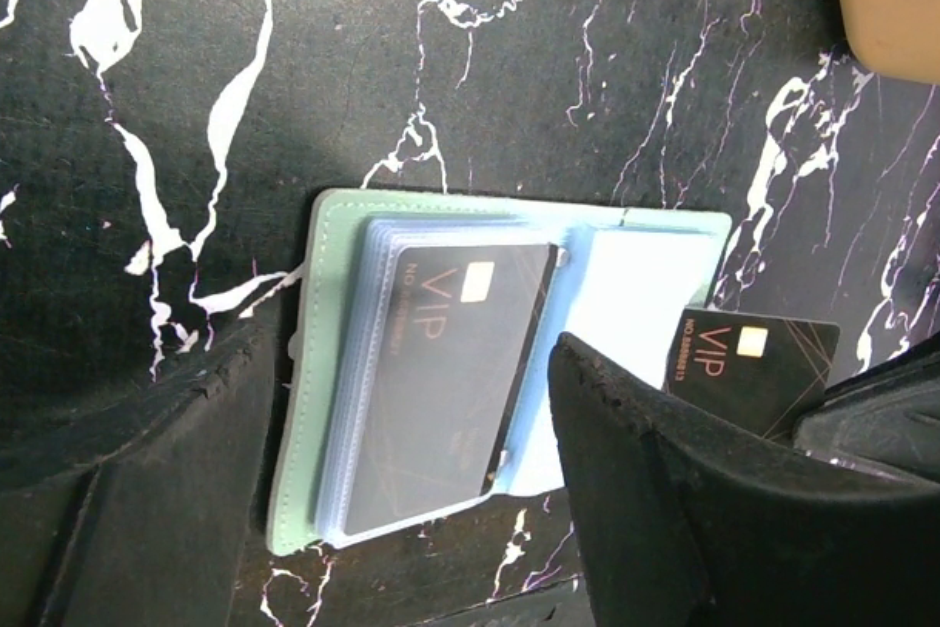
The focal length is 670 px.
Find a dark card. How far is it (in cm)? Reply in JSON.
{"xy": [749, 361], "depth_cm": 23.3}
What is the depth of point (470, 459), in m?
0.198
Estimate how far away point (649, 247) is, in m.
0.206
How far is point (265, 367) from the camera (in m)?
0.143
